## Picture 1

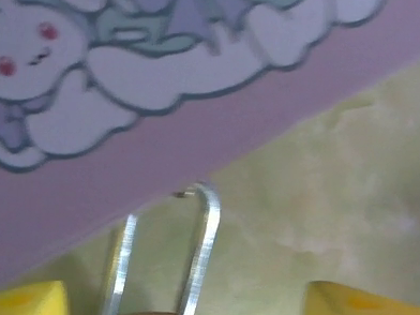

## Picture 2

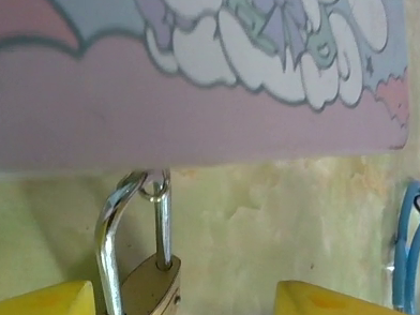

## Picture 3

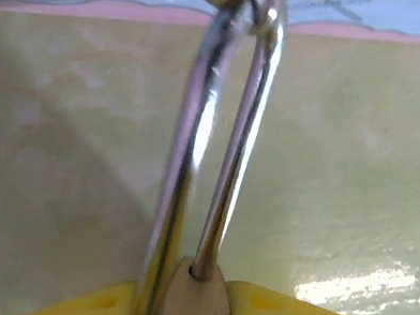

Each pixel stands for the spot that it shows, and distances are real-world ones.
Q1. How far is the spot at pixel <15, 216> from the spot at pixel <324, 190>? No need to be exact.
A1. roughly 7 centimeters

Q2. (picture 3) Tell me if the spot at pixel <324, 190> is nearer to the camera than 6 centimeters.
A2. nope

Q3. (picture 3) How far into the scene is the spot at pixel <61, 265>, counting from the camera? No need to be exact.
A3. roughly 9 centimeters

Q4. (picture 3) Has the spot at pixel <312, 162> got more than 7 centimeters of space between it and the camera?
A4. yep

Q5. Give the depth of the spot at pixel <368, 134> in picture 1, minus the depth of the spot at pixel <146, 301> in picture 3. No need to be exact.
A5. 10 centimeters

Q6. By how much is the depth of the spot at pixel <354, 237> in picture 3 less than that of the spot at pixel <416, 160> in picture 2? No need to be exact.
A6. 37 centimeters

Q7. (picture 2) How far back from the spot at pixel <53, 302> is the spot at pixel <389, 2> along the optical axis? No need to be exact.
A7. roughly 5 centimeters

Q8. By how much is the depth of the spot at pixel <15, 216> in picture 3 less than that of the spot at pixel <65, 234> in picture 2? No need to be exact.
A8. 3 centimeters

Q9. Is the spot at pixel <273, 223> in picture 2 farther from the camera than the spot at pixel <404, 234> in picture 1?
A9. yep

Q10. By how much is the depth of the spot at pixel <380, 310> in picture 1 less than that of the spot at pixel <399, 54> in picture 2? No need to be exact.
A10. 5 centimeters

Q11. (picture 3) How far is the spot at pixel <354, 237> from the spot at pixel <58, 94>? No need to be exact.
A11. roughly 8 centimeters

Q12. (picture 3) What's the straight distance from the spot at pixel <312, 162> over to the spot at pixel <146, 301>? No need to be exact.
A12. roughly 5 centimeters

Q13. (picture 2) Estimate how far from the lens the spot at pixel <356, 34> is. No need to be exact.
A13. roughly 10 centimeters

